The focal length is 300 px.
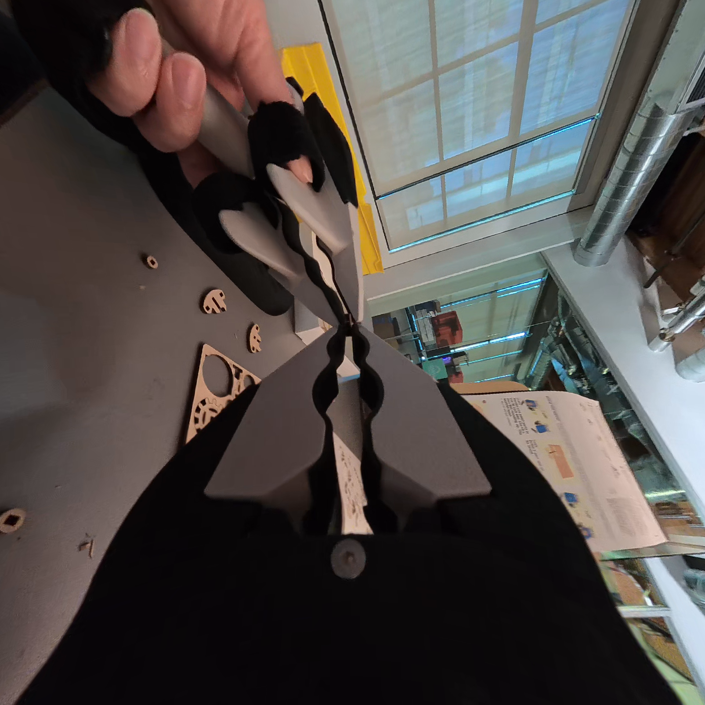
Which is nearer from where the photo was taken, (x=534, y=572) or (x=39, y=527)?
(x=534, y=572)

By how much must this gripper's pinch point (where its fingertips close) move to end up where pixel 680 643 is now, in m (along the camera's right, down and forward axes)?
(2.790, 2.486, 2.364)

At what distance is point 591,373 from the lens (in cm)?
360.4

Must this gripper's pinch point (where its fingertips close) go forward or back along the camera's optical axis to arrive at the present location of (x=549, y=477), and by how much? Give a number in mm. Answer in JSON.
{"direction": "forward", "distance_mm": 383}

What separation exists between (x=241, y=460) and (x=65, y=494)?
101 mm

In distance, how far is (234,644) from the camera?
41 millimetres

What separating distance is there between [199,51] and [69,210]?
94 millimetres

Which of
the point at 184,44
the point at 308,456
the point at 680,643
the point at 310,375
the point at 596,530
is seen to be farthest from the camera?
the point at 680,643

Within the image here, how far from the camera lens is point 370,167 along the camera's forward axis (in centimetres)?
280.9

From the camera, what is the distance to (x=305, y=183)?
147 millimetres

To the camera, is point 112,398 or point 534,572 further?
point 112,398

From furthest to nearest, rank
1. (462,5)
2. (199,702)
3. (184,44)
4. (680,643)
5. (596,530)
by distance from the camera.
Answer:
(680,643) > (462,5) > (596,530) > (184,44) > (199,702)

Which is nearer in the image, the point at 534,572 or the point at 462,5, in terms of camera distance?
the point at 534,572

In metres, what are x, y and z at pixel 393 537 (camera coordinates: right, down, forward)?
(0.007, 0.033, 0.053)

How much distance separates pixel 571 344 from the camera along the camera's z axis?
3994 millimetres

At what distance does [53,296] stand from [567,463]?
0.72m

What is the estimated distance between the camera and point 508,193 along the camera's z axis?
3.19 metres

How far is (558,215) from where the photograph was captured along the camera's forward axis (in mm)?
3398

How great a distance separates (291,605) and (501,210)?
160.45 inches

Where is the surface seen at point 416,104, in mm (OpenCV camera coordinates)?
(525, -2036, 2424)

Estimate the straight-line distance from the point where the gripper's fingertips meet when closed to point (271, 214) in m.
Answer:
0.08

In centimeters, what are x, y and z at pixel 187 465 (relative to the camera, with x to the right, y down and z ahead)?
(-3.9, 2.7, 7.0)

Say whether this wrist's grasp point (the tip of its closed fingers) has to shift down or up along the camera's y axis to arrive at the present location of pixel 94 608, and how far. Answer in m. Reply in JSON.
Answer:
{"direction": "down", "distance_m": 0.055}

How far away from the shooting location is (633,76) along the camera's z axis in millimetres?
2379

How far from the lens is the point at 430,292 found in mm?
3808

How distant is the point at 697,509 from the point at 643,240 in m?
2.58

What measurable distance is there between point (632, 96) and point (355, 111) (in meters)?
2.35
